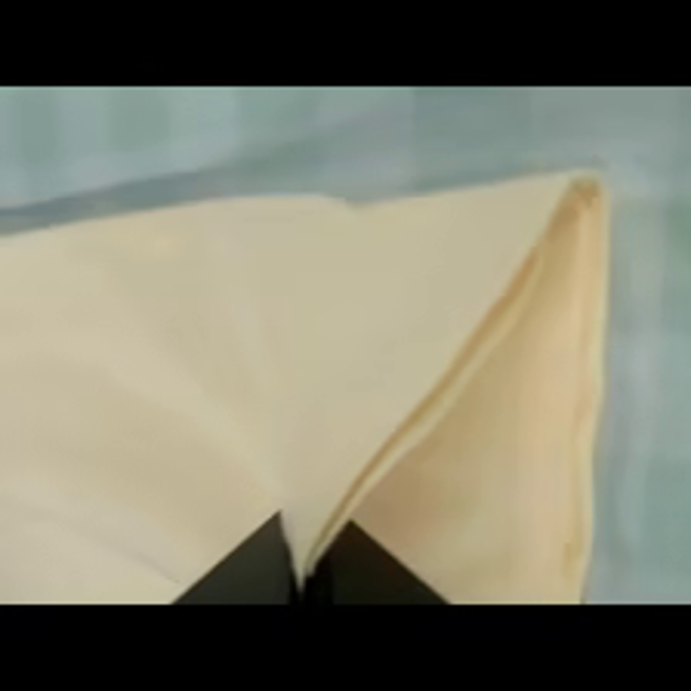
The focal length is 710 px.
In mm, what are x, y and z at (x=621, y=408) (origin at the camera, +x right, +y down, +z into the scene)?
(100, 7, 221)

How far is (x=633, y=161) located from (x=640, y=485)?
9.9 cm

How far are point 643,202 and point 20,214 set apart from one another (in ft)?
1.059

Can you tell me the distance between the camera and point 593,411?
8.92 inches

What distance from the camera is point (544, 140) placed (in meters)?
0.215

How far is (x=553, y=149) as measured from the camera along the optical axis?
0.214m

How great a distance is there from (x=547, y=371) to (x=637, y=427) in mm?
32

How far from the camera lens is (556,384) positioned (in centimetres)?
23.2

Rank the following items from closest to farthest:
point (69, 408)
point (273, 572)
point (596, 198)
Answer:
point (273, 572)
point (596, 198)
point (69, 408)

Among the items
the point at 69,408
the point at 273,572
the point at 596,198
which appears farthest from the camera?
the point at 69,408

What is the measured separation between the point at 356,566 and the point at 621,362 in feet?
0.392

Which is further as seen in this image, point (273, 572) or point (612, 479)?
point (612, 479)

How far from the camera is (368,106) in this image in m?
0.249

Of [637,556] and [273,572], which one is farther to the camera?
[637,556]

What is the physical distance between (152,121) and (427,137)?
138 mm

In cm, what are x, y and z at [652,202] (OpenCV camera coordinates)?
(10.0, -5.2, 20.1)

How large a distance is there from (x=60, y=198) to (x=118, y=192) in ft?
0.159

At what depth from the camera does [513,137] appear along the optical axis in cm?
22.0

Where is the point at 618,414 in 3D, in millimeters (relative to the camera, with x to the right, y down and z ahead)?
(100, 9, 222)

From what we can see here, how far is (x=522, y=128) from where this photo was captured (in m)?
0.218

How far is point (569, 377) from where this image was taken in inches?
9.02

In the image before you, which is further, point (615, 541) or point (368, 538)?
point (615, 541)

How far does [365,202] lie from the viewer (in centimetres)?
25.9
